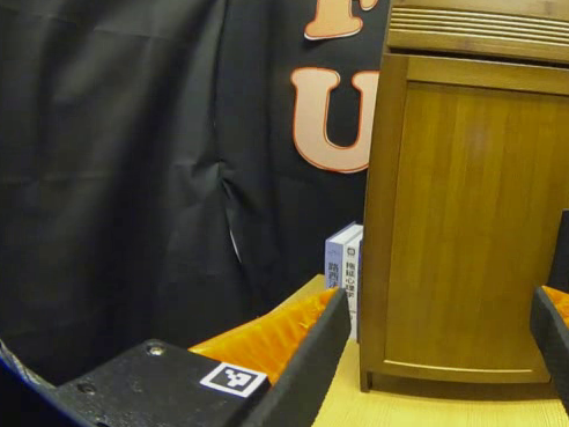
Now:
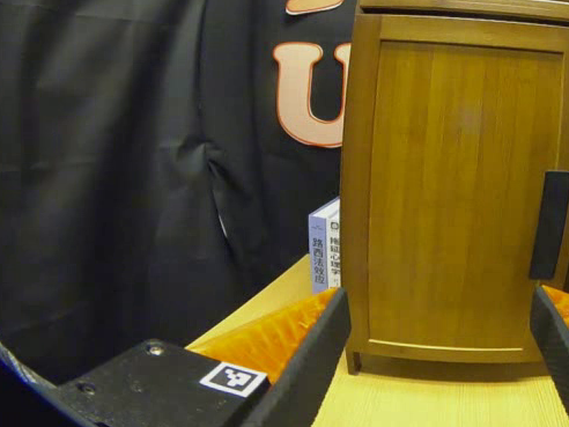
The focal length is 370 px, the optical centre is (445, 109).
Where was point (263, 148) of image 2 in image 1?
[277, 170]
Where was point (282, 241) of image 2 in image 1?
[294, 260]
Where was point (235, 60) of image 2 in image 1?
[251, 81]
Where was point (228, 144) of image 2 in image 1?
[242, 163]
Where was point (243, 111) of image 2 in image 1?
[258, 132]
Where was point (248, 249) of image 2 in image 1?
[259, 267]
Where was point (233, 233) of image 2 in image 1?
[244, 250]
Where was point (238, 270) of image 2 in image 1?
[249, 287]
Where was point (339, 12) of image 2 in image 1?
[358, 39]
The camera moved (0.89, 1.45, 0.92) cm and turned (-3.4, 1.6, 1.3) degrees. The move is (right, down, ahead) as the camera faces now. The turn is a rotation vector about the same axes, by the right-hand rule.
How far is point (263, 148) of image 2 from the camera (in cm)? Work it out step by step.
In image 1: (277, 170)
Lens distortion: too large to triangulate
Estimated depth ≈ 62.2 cm
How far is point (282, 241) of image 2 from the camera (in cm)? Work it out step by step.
In image 1: (294, 260)
Lens distortion: too large to triangulate
Estimated depth ≈ 63.0 cm
